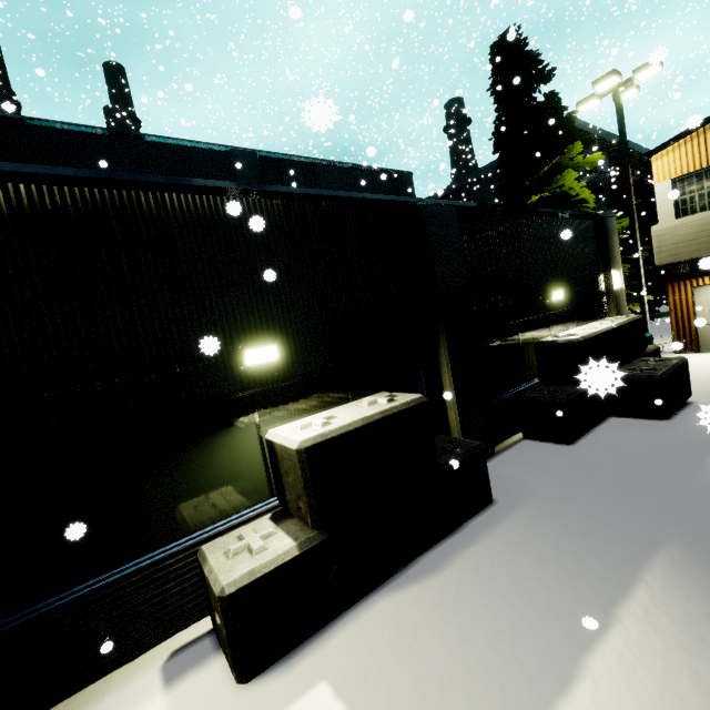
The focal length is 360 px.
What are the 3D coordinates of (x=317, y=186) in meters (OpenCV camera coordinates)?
(-1.53, -6.91, 14.60)

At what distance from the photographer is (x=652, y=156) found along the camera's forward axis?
13266 mm

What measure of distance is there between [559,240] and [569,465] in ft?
20.7

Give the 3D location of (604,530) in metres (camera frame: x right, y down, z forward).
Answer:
(3.06, 2.16, 4.36)

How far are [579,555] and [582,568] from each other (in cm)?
20

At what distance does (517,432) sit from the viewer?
8.00 meters

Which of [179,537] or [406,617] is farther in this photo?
[179,537]

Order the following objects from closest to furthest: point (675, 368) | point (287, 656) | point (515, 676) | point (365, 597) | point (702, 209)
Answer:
point (515, 676), point (287, 656), point (365, 597), point (675, 368), point (702, 209)

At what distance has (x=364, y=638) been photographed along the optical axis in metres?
3.48

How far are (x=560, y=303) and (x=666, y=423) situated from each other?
367 centimetres

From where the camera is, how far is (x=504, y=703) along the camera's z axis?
106 inches

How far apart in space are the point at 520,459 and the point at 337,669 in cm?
484

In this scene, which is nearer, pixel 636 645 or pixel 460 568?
pixel 636 645

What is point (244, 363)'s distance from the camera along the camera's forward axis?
4391 mm

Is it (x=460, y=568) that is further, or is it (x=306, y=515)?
(x=460, y=568)

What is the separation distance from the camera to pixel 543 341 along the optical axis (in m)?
7.96

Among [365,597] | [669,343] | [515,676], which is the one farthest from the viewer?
[669,343]

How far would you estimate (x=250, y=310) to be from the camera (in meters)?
4.60

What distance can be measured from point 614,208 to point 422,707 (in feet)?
111

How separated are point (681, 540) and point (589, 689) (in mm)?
2329

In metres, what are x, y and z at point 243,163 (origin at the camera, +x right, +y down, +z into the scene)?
(-3.97, -6.81, 12.63)

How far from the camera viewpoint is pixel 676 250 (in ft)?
43.0

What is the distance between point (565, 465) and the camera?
243 inches
